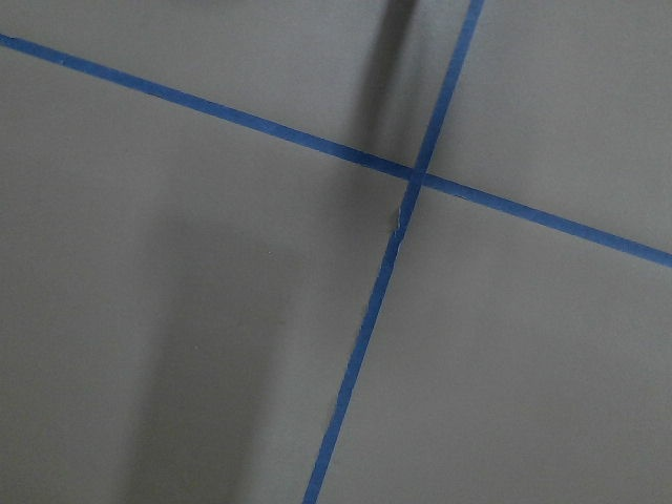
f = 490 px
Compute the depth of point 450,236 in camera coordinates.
14.8 inches.

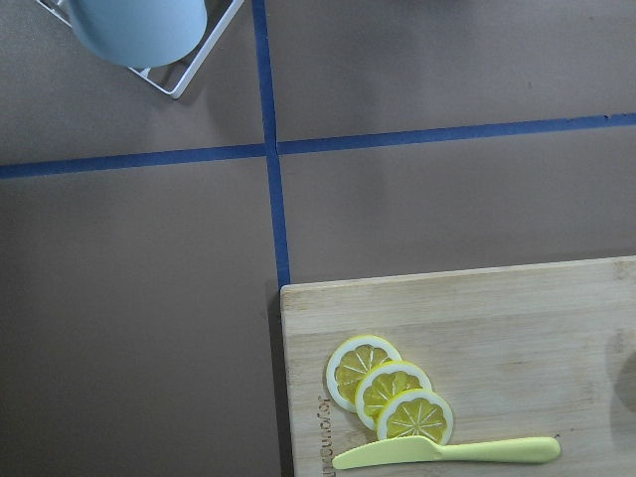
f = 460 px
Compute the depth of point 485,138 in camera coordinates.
14.2 inches.

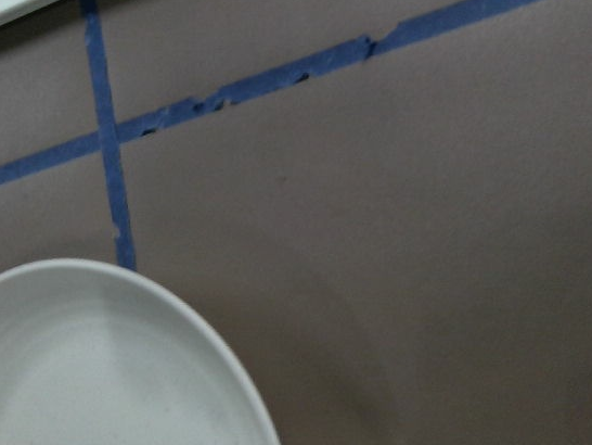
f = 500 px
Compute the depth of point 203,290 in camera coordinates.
8.3 inches.

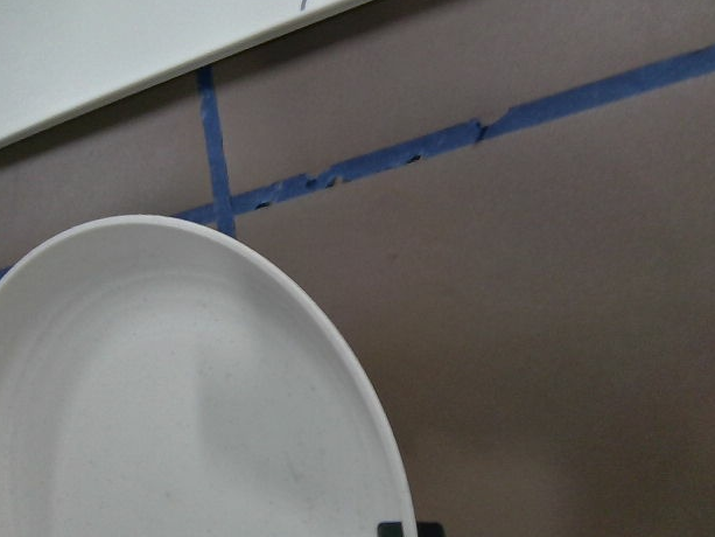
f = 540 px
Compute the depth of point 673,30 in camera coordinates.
7.5 inches.

